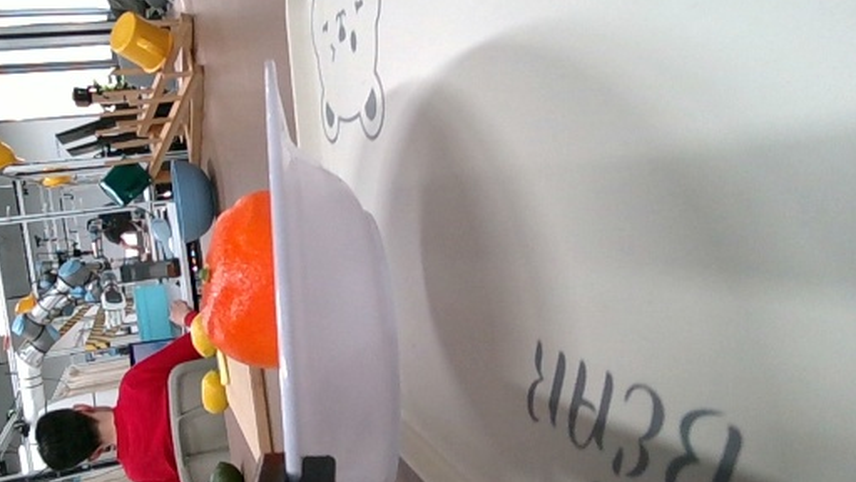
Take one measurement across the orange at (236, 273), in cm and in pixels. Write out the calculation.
True size: about 6.0 cm
Edge pixels: (233, 206), (240, 359)
Apparent size = sqrt((240 - 233)^2 + (359 - 206)^2) = 153 px
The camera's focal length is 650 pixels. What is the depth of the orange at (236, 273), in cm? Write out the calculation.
Distance = focal length * true size / apparent size = 650 * 6.0 / 153 = 25.5 cm
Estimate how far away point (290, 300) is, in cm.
16.3
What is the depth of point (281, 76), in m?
0.502
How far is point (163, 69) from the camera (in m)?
1.035
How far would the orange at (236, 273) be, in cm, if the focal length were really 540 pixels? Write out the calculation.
Distance = focal length * true size / apparent size = 540 * 6.0 / 153 = 21.2 cm
